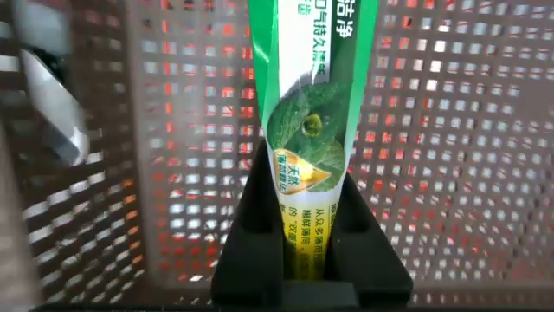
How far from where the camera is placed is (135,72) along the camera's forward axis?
16.5 centimetres

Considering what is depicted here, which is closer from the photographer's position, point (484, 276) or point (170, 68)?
point (170, 68)

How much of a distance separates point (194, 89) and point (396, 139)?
135 mm

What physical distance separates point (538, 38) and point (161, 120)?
23.7 centimetres

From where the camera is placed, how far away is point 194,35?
0.161 metres

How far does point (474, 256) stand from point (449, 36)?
17.5 cm

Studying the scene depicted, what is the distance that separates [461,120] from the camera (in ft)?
0.614

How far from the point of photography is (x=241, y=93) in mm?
174

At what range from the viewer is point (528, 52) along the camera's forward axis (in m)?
0.175

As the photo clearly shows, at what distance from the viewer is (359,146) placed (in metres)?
0.189

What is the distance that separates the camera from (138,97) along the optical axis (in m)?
0.170

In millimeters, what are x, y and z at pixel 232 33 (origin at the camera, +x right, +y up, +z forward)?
(-24, 70, 162)

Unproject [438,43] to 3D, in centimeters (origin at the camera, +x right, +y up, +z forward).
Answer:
(9.9, 6.8, 17.0)

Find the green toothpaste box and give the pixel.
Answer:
(313, 87)

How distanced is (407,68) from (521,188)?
0.433 ft

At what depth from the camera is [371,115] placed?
0.183m

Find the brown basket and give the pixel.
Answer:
(450, 173)
